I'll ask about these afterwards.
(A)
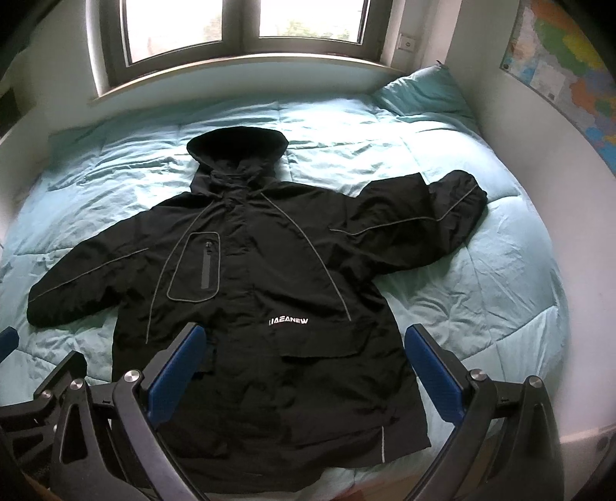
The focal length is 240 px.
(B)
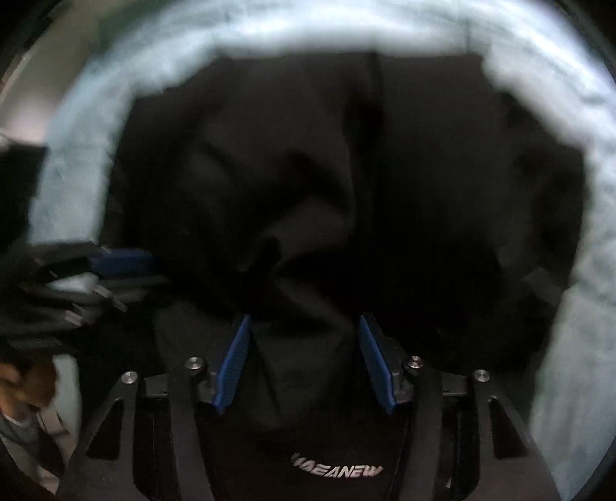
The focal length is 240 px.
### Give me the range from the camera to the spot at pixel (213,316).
14.4 centimetres

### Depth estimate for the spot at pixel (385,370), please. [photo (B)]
7.6 centimetres

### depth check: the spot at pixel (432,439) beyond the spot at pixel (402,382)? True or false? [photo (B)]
False

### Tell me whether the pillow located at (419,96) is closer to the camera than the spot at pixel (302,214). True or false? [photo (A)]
False

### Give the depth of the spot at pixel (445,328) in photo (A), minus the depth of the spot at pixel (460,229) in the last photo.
29.8 centimetres

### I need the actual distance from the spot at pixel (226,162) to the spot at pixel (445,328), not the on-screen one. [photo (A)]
64.6 centimetres

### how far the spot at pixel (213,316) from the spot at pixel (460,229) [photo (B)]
15.5 centimetres

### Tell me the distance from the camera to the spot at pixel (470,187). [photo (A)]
46.8 centimetres

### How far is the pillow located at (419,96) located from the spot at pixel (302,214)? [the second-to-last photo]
66.7 centimetres

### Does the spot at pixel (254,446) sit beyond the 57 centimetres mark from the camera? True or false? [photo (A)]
False

